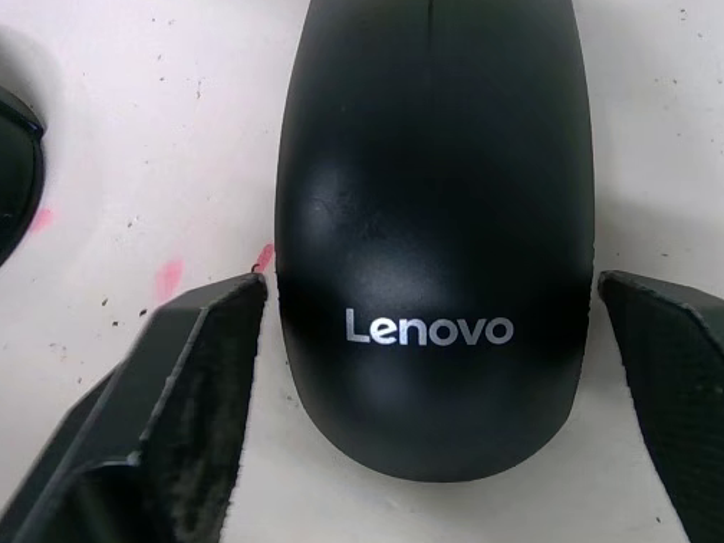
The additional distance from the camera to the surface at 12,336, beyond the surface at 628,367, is 4 centimeters.
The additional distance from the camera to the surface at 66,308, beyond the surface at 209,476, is 6 centimeters.
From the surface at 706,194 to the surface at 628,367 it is 4 centimeters.
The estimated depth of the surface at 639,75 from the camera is 12 centimeters.
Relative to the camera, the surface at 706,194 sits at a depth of 11 centimeters.
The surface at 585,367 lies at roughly 11 centimeters from the camera.
